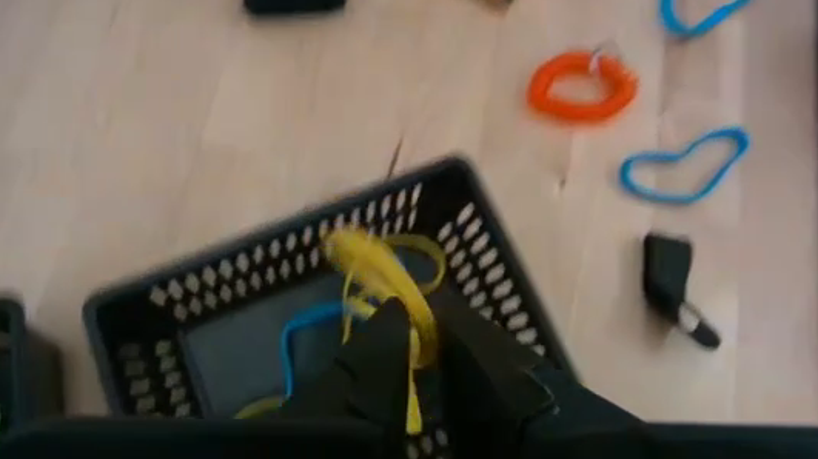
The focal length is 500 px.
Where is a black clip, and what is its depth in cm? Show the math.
Pixel: (667, 251)
Endpoints: (657, 234), (687, 333)
Size in pixels = √((687 - 657)² + (333 - 234)²) = 103 px
Actual size ≈ 4.9 cm
Distance = focal length · actual size / size in pixels = 500 · 4.9 / 103 = 23.8 cm
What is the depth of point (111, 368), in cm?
17.2
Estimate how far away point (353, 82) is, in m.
0.265
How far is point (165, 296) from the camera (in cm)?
19.1
